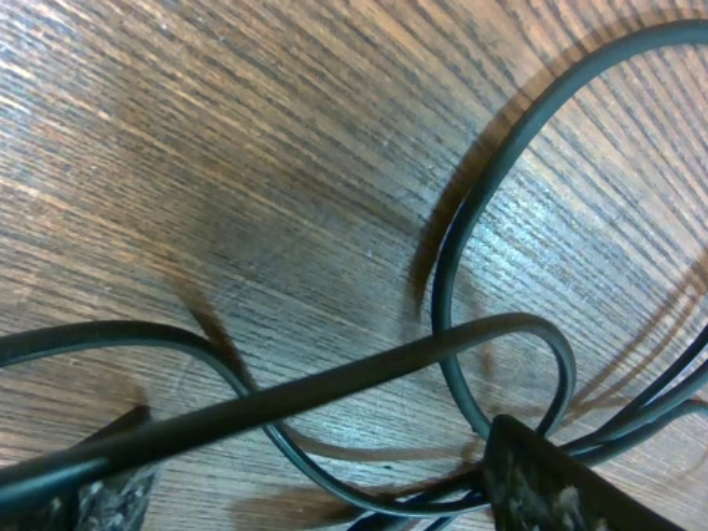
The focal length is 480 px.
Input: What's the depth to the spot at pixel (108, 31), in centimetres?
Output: 6.1
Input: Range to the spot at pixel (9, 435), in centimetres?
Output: 8.4
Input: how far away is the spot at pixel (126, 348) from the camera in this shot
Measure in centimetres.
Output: 8.4
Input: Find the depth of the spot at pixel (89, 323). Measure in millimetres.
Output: 79
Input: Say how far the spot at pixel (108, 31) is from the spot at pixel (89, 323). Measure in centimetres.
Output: 4.6
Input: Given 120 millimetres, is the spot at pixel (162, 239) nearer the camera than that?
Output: Yes.
